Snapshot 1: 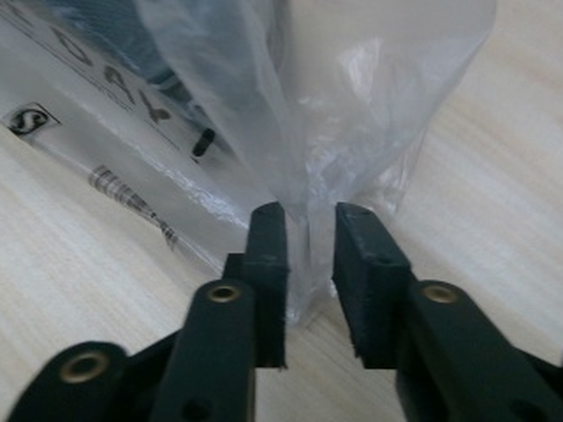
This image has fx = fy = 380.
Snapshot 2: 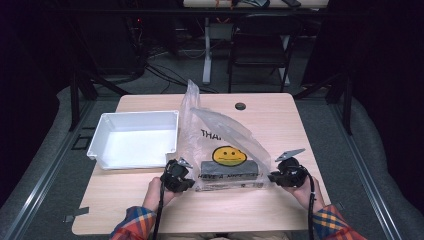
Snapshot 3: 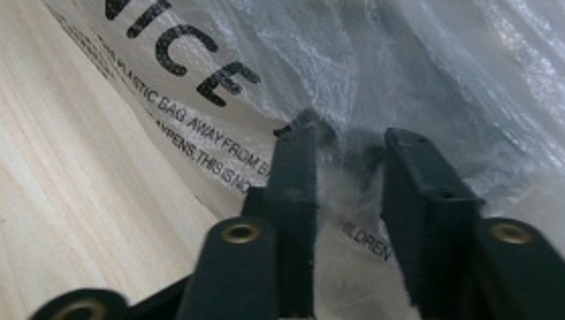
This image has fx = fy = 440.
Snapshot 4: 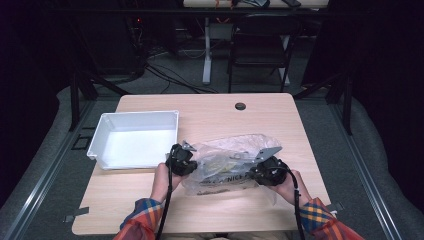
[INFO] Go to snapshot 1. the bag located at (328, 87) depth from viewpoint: 144 mm
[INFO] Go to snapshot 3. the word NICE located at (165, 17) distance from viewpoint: 111 mm
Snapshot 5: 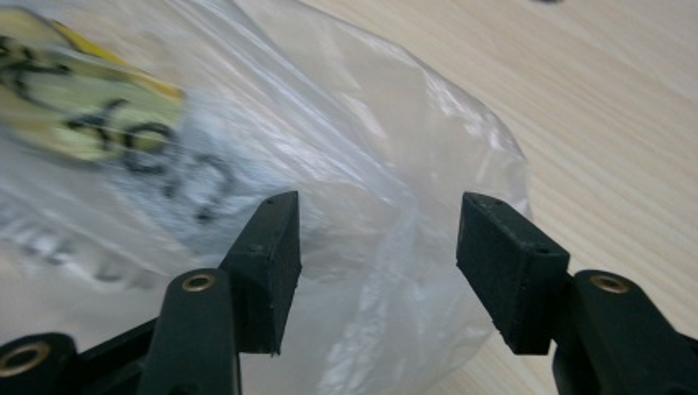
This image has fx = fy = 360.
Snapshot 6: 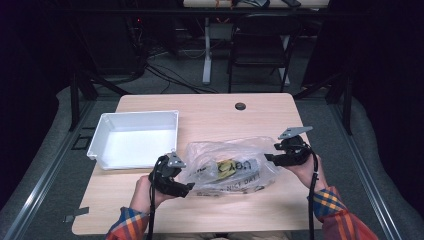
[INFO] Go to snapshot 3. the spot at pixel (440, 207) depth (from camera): 75 mm
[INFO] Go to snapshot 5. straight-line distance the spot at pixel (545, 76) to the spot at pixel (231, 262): 294 mm
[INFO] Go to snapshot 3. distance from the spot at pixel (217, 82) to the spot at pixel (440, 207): 63 mm
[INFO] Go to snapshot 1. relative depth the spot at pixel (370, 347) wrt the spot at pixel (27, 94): -67 mm
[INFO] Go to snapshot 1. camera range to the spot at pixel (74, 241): 137 mm
